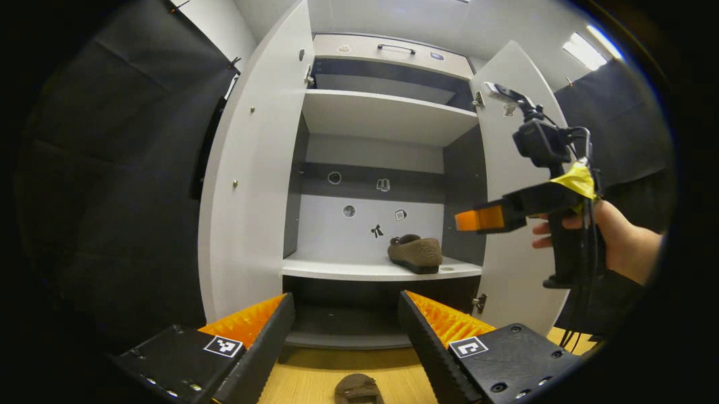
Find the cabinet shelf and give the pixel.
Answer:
(342, 266)

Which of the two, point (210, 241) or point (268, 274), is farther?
point (268, 274)

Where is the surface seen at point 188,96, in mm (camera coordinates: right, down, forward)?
(-685, -480, 562)

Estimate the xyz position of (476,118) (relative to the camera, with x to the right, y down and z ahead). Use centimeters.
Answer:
(31.5, -25.3, 47.8)

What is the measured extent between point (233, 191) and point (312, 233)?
488mm

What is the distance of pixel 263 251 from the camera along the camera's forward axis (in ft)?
0.89

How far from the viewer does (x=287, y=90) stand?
302 mm

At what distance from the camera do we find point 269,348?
81 mm

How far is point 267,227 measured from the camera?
0.961 feet

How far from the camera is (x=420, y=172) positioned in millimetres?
677

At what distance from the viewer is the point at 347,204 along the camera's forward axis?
2.162ft

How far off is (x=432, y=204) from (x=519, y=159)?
36.0 centimetres

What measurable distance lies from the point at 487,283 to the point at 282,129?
55.3cm

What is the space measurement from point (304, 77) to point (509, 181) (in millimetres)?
522

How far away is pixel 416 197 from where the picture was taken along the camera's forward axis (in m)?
0.68

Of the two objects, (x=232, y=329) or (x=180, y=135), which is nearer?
(x=232, y=329)

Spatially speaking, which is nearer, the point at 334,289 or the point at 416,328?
the point at 416,328

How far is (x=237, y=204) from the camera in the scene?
0.625 feet

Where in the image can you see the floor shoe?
(361, 403)
